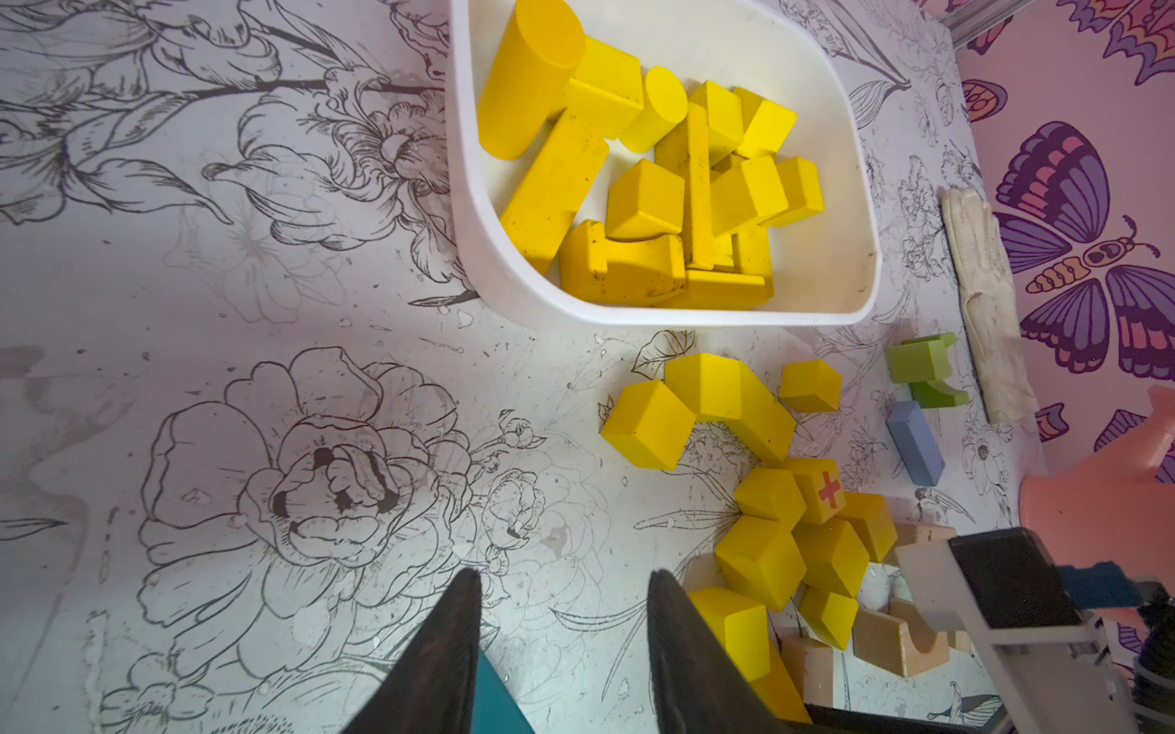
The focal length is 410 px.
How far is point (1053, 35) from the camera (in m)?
0.501
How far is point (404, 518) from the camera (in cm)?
16.4
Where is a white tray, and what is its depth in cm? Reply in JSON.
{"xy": [728, 41], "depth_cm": 22.5}
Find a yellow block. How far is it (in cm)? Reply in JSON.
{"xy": [540, 52], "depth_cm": 15.0}
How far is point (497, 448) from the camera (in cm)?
18.5
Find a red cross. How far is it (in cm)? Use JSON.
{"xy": [830, 490], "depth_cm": 24.4}
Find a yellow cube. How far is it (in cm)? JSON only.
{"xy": [646, 429], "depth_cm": 18.9}
